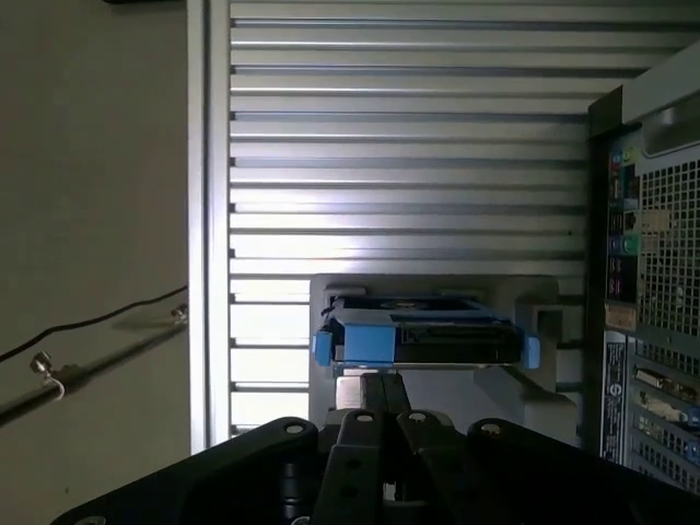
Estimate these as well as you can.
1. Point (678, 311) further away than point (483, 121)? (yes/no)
no
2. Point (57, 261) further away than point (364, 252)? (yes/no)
yes
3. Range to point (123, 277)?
116.2cm from the camera.
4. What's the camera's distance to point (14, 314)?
116.6cm, roughly.
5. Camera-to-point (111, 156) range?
I'd say 115.2cm.
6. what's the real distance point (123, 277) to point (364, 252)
That's roughly 100.5cm.
